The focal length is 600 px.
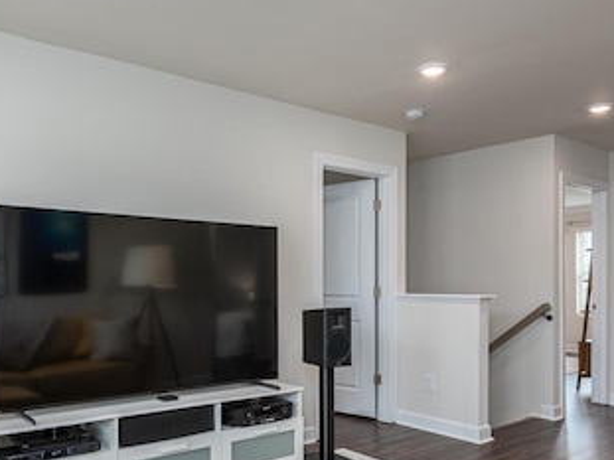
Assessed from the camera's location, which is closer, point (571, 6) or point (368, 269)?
point (571, 6)

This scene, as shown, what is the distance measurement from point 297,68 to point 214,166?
0.80 m

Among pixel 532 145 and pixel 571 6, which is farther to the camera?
pixel 532 145

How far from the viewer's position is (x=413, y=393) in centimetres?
495

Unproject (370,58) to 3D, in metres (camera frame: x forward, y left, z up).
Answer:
(3.59, -0.34, 0.96)

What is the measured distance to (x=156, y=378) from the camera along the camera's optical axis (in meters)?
3.15

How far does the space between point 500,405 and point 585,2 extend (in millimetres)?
3754

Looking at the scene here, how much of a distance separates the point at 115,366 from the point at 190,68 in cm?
181

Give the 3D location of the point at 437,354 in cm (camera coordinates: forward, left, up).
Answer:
(482, -102, -100)

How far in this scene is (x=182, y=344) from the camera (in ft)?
10.8

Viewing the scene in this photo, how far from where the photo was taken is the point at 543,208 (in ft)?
17.9

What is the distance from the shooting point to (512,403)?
5556mm

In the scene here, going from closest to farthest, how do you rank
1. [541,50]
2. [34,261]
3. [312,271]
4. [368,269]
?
[34,261]
[541,50]
[312,271]
[368,269]

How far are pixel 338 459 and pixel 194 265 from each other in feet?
5.29

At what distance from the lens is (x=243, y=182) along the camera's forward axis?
4068 mm

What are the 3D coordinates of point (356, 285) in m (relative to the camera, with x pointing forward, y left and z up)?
(5.31, -0.41, -0.50)

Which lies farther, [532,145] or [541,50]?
[532,145]

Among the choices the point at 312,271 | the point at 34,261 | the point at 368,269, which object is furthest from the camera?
the point at 368,269

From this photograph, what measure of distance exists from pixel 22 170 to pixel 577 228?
893cm

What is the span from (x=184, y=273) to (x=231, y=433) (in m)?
0.94

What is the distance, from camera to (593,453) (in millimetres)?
4294

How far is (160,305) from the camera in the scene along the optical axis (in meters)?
3.20

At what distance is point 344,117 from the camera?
15.7 feet
